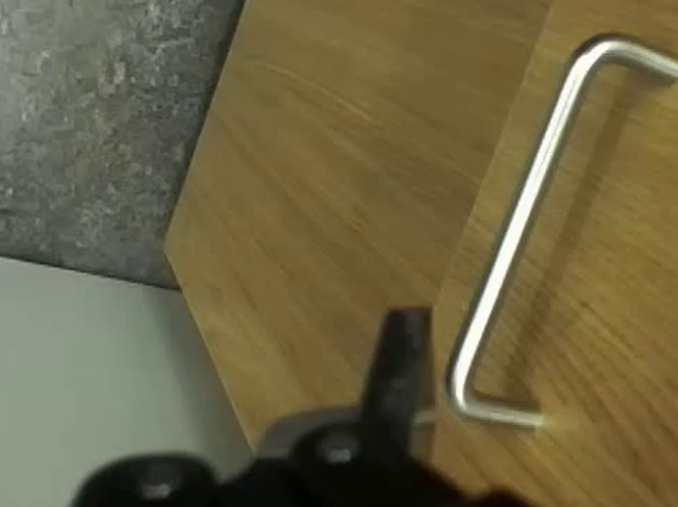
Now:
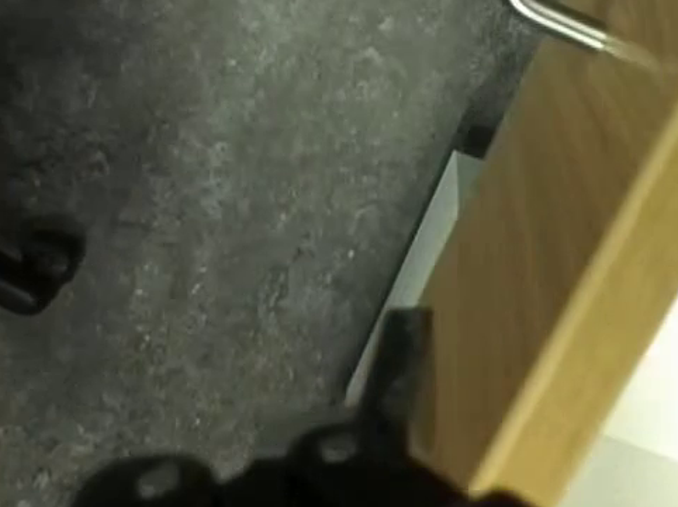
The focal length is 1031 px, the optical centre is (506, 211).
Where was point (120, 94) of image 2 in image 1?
out of view
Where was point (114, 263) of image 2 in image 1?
out of view
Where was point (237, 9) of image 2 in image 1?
out of view
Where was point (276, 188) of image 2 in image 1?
out of view
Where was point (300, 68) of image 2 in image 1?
out of view
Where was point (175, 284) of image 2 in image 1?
out of view
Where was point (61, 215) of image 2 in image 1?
out of view
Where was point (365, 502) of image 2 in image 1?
on the gripper
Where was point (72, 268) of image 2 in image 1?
out of view
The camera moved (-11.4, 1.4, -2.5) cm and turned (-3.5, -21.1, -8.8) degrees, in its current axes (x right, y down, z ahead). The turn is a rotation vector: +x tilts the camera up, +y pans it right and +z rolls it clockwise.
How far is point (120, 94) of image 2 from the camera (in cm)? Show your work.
In image 1: out of view, so can't triangulate
Depth by eye ~ 108.5 cm
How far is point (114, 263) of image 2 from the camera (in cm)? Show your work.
In image 1: out of view, so can't triangulate
Depth by eye ~ 117.1 cm
